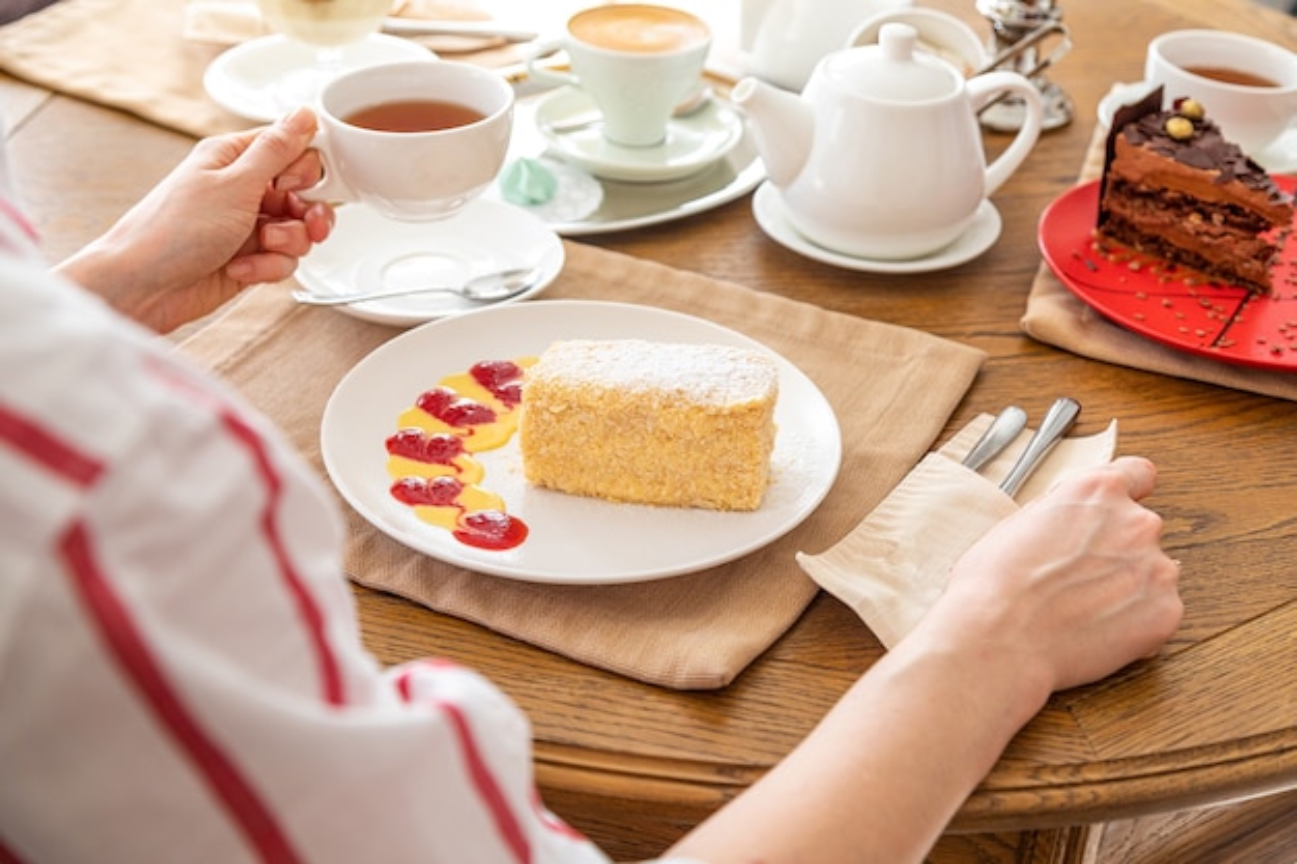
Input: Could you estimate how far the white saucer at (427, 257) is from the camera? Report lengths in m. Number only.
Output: 1.36
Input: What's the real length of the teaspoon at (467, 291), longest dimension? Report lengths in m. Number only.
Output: 0.14
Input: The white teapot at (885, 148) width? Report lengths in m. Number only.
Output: 0.16
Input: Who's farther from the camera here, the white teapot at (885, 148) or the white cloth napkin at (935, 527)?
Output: white teapot
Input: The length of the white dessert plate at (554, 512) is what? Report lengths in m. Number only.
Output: 0.25
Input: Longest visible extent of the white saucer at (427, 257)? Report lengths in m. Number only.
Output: 0.16
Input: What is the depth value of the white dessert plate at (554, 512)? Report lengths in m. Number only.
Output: 1.13
